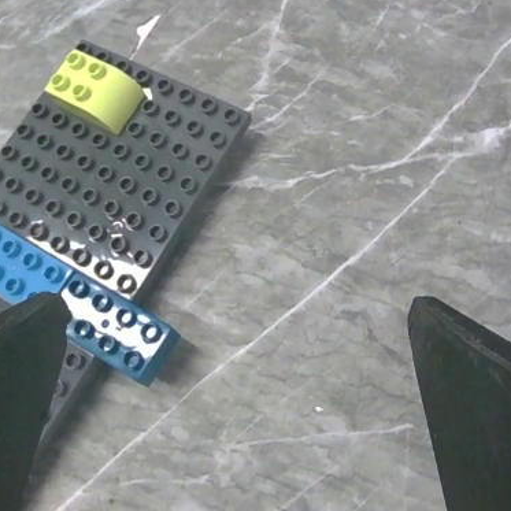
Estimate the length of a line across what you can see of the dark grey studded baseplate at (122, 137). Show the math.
Actual size ≈ 12.5 cm
Endpoints: (55, 254), (160, 73)
Apparent size = sqrt((160 - 55)^2 + (254 - 73)^2) = 209 px
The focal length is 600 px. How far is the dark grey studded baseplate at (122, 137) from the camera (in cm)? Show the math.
Distance = focal length * actual size / apparent size = 600 * 12.5 / 209 = 35.9 cm
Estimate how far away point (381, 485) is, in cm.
29.0
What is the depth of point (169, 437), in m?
0.31
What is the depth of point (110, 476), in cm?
30.9
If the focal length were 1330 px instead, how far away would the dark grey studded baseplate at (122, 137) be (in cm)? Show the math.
Distance = focal length * actual size / apparent size = 1330 * 12.5 / 209 = 79.5 cm
